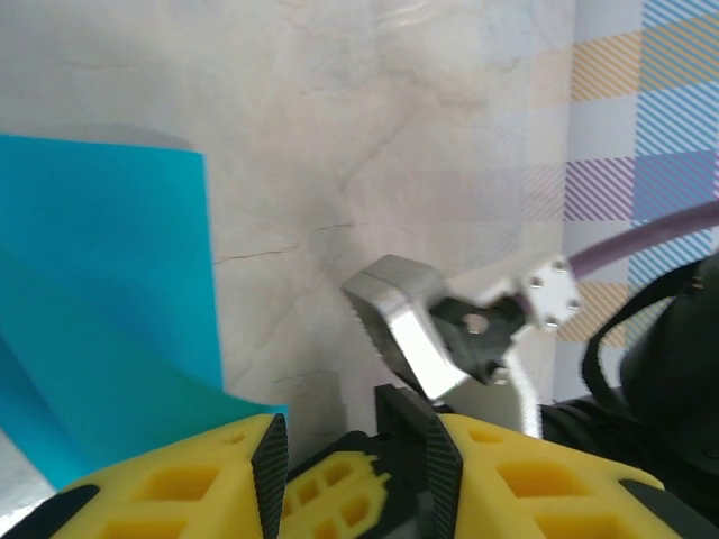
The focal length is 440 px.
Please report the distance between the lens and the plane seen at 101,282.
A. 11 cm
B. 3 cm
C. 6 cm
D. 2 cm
A
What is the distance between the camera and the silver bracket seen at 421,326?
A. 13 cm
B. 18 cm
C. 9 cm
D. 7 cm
A
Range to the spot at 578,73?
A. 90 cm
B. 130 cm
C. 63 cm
C
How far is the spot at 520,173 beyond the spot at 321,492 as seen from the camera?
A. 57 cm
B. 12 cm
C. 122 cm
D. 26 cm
D
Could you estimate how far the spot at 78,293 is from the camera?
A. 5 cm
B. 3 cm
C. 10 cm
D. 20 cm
C
